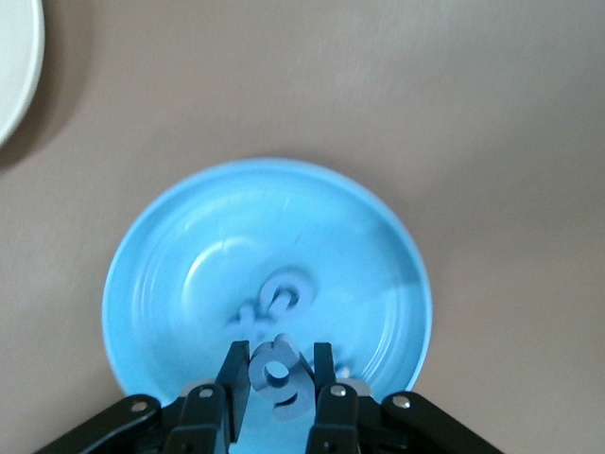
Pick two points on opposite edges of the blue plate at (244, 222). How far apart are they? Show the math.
True size ≈ 18.9 cm
Edges: (106, 284), (427, 277)
Apparent size = √((427 - 106)² + (284 - 277)²) = 321 px
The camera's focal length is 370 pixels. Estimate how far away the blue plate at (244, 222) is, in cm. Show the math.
Depth = focal length × true size / apparent size = 370 × 18.9 / 321 = 21.8 cm
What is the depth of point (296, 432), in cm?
24.5
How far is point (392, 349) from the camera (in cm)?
23.6
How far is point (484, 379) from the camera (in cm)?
26.3
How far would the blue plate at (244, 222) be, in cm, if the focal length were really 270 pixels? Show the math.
Depth = focal length × true size / apparent size = 270 × 18.9 / 321 = 15.9 cm
